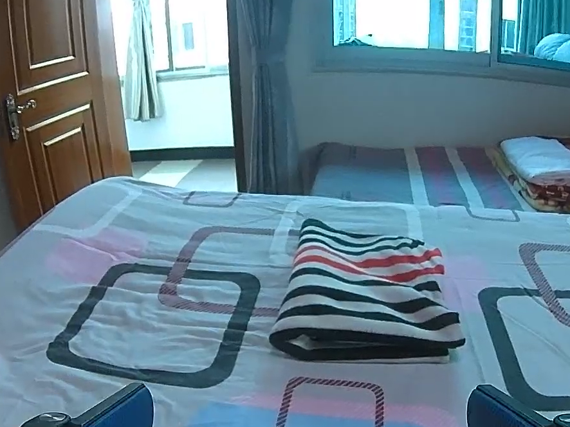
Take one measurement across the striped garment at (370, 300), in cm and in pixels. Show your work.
Actual size ≈ 22.6 cm
Edges: (288, 285), (459, 317)
Size in the image = √((459 − 288)² + (317 − 285)²) = 174 px
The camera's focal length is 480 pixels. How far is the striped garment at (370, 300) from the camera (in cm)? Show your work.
Distance = focal length × actual size ÷ size in the image = 480 × 22.6 ÷ 174 = 62.3 cm
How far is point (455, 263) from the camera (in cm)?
74.6
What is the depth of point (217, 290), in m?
0.687
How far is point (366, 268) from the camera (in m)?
0.697
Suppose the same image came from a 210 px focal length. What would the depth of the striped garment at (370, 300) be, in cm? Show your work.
Distance = focal length × actual size ÷ size in the image = 210 × 22.6 ÷ 174 = 27.3 cm
